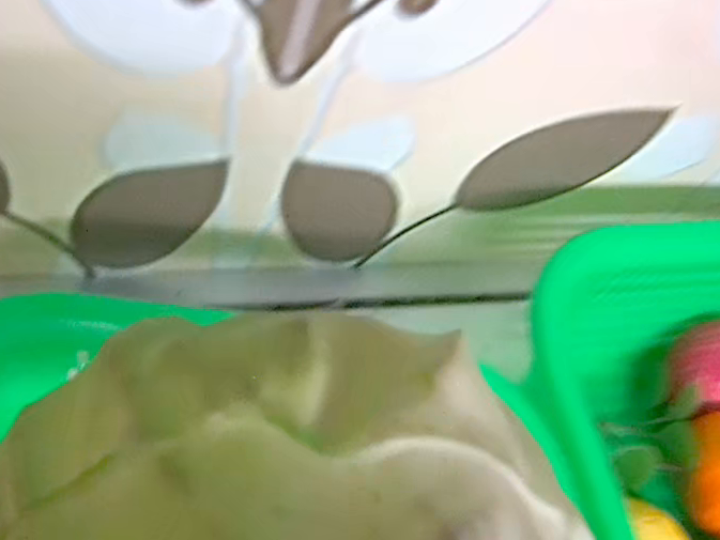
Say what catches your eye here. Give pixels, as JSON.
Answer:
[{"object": "pale green cabbage", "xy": [276, 509]}]

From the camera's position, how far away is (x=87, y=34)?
256mm

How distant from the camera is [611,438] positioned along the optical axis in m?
0.414

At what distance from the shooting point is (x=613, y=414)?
16.72 inches

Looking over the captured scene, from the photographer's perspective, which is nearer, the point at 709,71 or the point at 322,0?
the point at 322,0

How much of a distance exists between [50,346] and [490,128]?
0.230m

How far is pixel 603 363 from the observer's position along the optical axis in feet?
1.409

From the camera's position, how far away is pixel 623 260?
0.363m

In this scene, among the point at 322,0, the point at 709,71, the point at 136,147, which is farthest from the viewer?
the point at 709,71

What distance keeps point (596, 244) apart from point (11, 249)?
0.288 metres

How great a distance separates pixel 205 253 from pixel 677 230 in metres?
0.245

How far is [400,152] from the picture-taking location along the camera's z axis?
1.191 feet

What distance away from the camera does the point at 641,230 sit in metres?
0.370

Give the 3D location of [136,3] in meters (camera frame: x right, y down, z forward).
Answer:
(-0.082, -0.090, 0.250)

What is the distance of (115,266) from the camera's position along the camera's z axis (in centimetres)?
38.2

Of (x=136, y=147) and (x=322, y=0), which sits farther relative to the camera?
(x=136, y=147)

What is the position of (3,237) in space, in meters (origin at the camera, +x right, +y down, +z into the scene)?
(-0.177, -0.015, 0.336)

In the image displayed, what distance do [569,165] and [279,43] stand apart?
7.74 inches
